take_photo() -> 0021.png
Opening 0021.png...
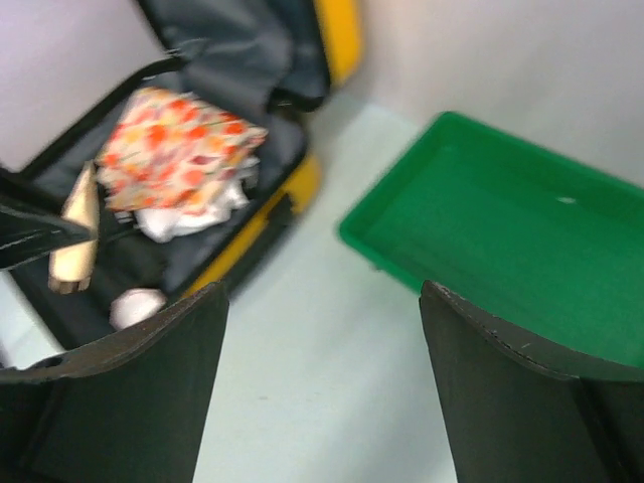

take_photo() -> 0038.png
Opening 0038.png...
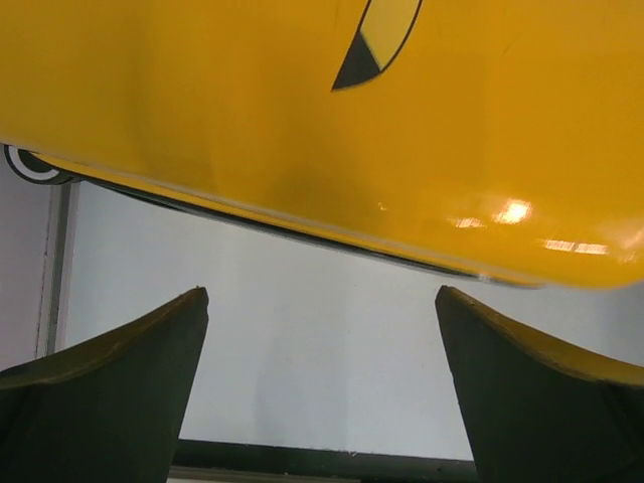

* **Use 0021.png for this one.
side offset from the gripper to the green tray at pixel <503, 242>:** right by 22.8 cm
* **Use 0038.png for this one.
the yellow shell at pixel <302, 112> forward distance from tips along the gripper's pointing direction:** 5.9 cm
